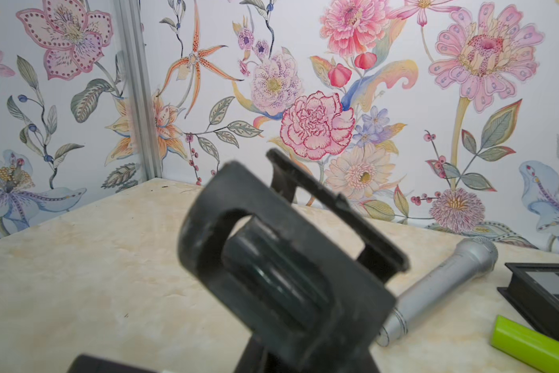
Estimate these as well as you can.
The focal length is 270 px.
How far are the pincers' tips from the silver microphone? 34.9 cm
